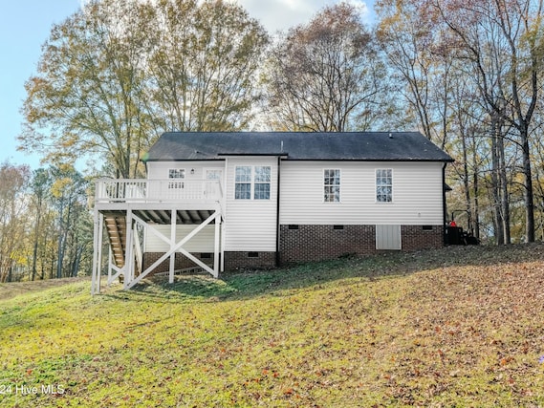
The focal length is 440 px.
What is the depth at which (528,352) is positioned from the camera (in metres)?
6.15

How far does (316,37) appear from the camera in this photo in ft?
87.5

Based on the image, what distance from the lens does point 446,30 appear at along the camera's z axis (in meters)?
21.9

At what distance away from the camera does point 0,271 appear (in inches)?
1157

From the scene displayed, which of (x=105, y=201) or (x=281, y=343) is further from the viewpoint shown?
(x=105, y=201)

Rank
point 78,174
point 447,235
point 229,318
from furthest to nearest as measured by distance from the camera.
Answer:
1. point 78,174
2. point 447,235
3. point 229,318

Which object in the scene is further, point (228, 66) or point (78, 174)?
point (78, 174)

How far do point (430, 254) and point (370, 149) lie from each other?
5147mm

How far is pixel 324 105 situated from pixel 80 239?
2327 centimetres

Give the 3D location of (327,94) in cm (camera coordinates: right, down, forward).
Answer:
(353, -699, 2801)

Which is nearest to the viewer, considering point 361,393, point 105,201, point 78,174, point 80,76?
point 361,393

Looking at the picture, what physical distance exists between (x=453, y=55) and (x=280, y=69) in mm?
10452

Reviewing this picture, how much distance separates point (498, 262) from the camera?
39.9 ft

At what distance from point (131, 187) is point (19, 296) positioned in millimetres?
7654

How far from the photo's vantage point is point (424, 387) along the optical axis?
5466 mm

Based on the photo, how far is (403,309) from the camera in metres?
9.13

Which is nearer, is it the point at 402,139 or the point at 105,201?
the point at 105,201

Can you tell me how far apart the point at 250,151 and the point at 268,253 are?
4141mm

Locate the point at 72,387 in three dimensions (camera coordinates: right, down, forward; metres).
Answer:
(-2.98, 2.74, 6.68)

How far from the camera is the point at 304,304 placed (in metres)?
10.5

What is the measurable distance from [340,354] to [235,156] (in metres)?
11.0

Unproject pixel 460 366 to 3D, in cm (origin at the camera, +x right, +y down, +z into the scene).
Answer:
(257, 222, 596)

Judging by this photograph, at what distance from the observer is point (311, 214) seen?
17123 millimetres
